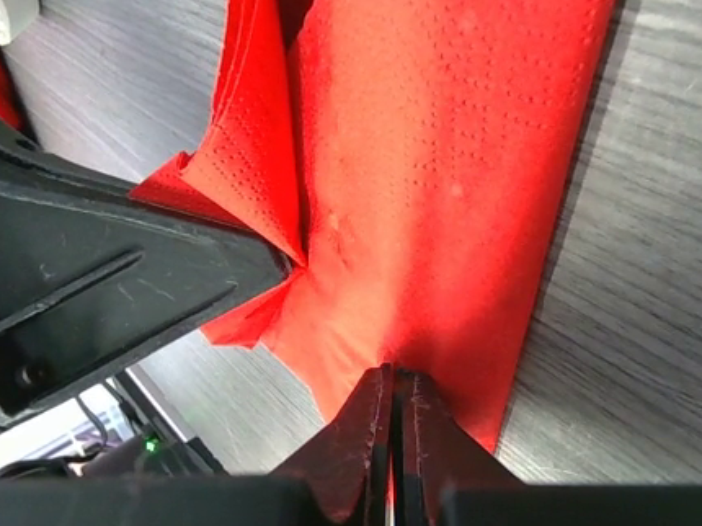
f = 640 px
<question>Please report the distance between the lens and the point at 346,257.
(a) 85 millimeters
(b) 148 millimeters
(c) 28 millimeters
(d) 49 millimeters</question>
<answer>b</answer>
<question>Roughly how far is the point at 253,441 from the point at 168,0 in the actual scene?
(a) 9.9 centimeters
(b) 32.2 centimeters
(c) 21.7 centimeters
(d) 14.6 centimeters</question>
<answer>c</answer>
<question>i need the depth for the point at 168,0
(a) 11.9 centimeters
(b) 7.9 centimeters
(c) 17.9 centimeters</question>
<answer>c</answer>
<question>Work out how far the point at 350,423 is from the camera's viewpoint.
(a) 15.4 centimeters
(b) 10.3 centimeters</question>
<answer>b</answer>
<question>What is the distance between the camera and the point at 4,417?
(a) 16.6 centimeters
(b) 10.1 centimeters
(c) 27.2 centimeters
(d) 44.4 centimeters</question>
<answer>a</answer>
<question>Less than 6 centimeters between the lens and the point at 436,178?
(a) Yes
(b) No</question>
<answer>b</answer>
